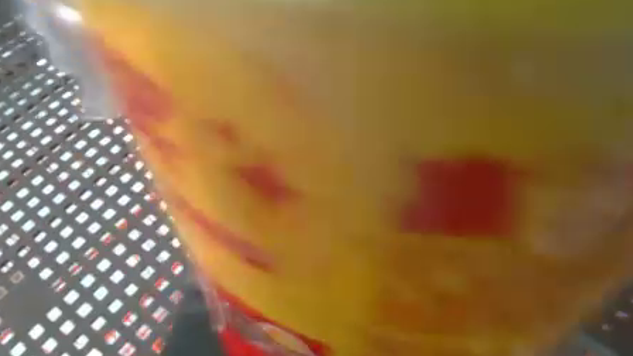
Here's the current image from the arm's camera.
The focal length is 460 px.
Which is nearer to us in this shot, the spot at (177, 262) or the spot at (71, 134)? Answer: spot at (177, 262)
From the spot at (61, 271), how far is the spot at (71, 134)? In m, please. Number only. Answer: 0.096
Depth of the spot at (103, 319) from the viewer? In m, please. Number only. Answer: 0.211
Tell me the distance from the viewpoint to the spot at (123, 329). In m, please. Number only. Answer: 0.208
Along the viewing direction, how far away is the spot at (173, 281)? In m, please. Number only. Answer: 0.221
